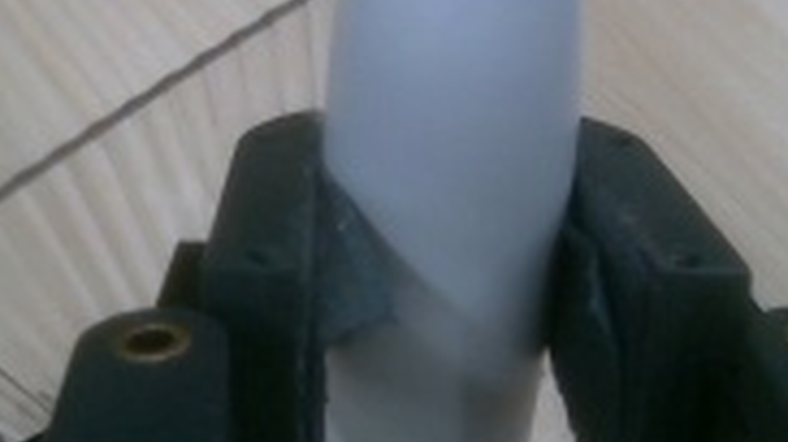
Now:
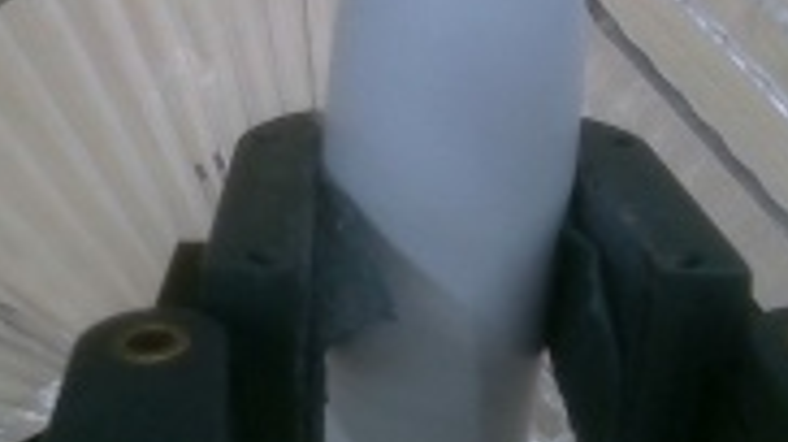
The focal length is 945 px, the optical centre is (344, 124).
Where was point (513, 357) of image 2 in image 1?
on the gripper
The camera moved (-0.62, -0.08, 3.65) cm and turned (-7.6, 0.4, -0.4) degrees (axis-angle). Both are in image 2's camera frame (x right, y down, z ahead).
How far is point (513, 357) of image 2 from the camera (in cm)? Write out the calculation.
In image 1: it moves with the camera, so can't triangulate
Depth ≈ 9.3 cm
